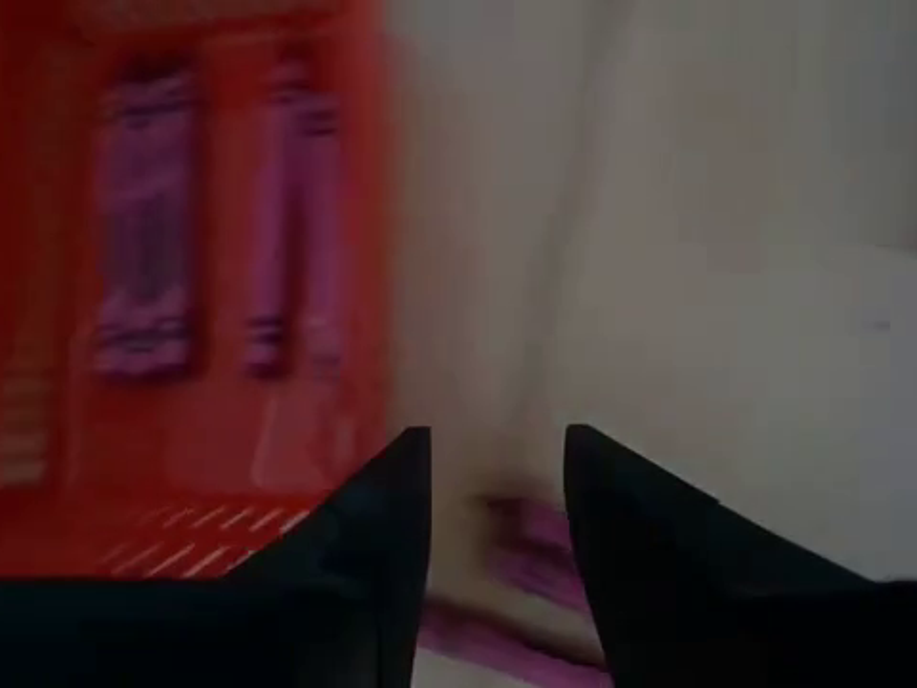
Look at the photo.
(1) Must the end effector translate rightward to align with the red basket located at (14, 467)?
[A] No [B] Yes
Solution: [A]
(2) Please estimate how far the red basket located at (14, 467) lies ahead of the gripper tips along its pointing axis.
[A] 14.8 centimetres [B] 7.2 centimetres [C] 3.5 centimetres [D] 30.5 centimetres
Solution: [C]
